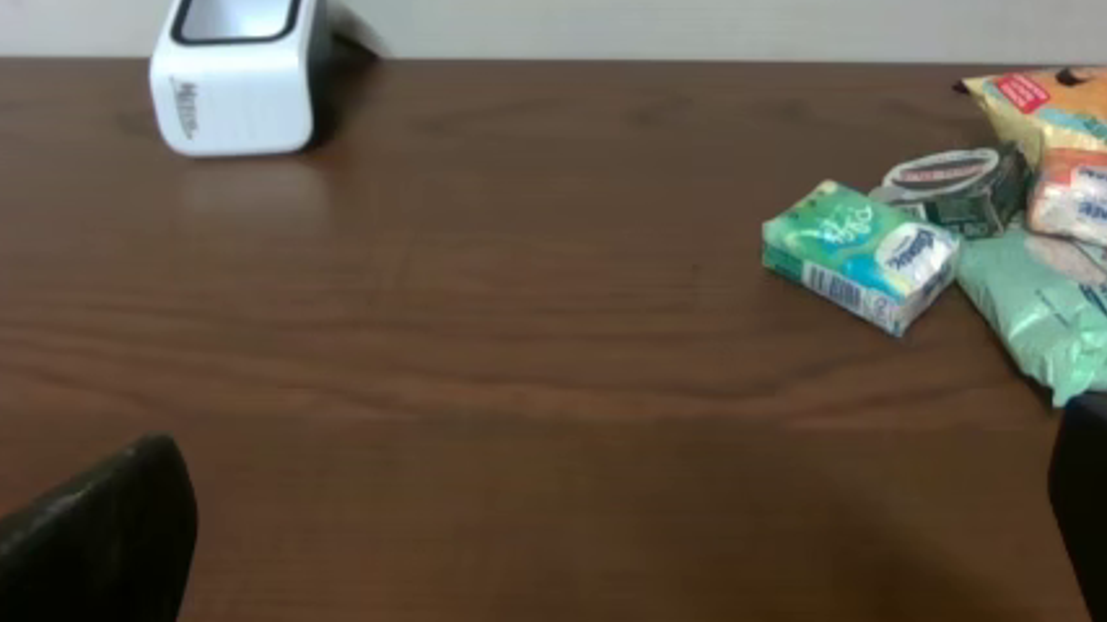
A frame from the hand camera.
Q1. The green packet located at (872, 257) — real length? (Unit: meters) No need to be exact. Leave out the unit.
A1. 0.07

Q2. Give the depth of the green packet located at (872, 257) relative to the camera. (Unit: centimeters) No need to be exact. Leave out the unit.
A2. 37

